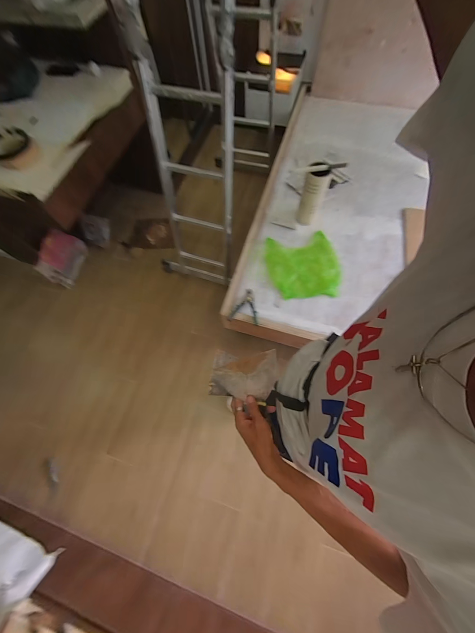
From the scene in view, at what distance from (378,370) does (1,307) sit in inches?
90.44

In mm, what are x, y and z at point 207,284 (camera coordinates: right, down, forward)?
(-205, -220, 1619)

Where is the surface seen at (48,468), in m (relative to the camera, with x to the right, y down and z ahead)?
(-1.074, 0.865, 1.338)

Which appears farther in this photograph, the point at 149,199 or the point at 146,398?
the point at 149,199

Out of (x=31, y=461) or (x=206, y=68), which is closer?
(x=31, y=461)

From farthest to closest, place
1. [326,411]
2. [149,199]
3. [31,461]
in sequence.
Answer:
[149,199], [31,461], [326,411]

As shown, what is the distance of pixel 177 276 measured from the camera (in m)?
1.636

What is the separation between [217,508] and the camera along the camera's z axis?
1.163m

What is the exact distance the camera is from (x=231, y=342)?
5.025 feet

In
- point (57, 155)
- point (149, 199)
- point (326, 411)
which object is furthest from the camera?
point (149, 199)

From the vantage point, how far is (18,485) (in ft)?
4.197

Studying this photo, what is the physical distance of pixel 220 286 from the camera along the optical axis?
161.3 cm

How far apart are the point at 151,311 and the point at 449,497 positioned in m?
1.602

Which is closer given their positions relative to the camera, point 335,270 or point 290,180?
point 335,270

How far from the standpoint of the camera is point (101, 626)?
0.796 m

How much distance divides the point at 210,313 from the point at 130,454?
915 mm

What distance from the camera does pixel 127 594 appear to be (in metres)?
0.943

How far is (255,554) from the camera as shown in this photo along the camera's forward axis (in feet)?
3.548

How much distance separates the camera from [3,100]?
3.791ft

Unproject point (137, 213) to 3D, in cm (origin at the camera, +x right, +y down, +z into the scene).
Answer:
(-78.6, -80.9, 185.3)

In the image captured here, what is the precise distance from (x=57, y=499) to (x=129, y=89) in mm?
2267

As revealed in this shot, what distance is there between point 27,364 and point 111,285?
2.393 feet

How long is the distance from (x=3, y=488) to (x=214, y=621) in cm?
124.9
